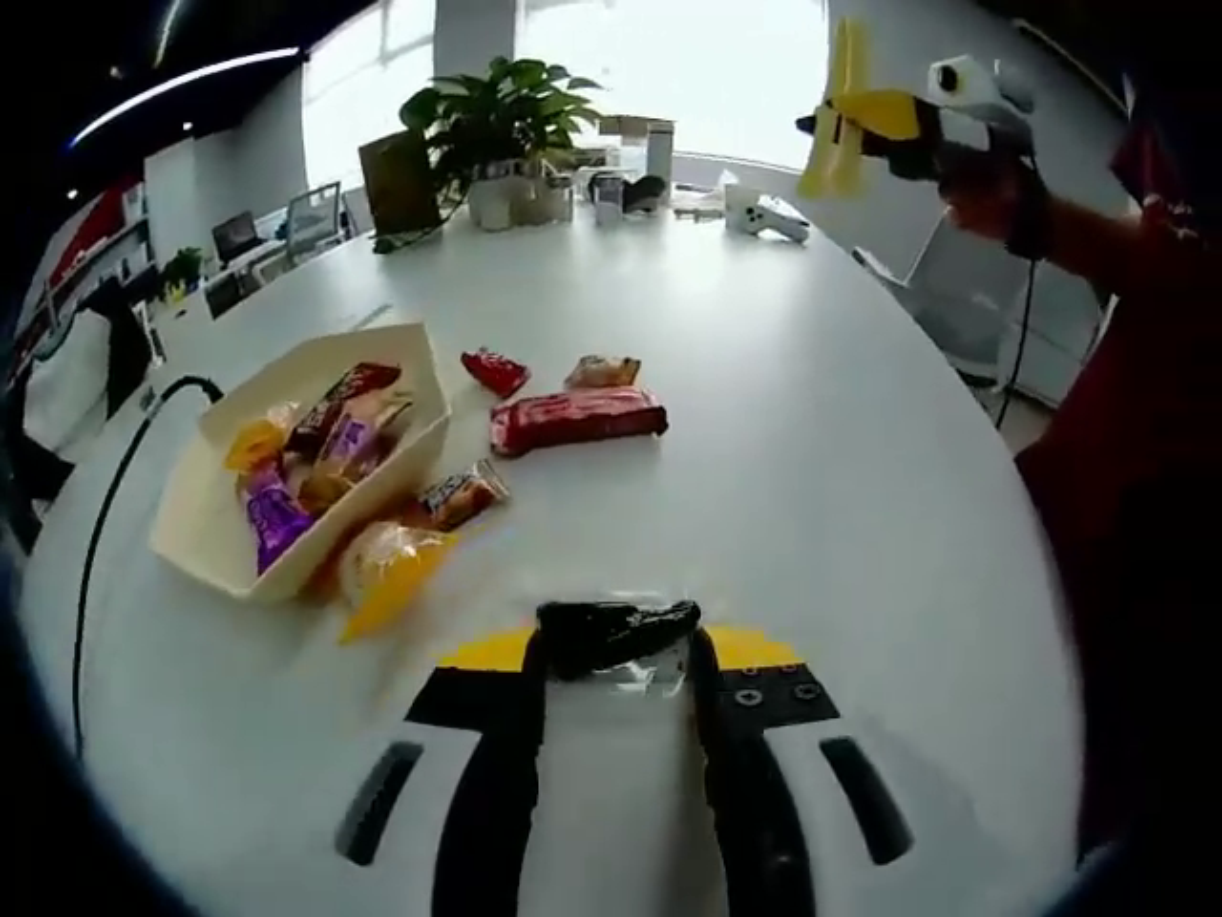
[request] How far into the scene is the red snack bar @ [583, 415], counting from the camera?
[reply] Approximately 189 millimeters
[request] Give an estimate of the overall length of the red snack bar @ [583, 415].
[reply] Approximately 82 millimeters
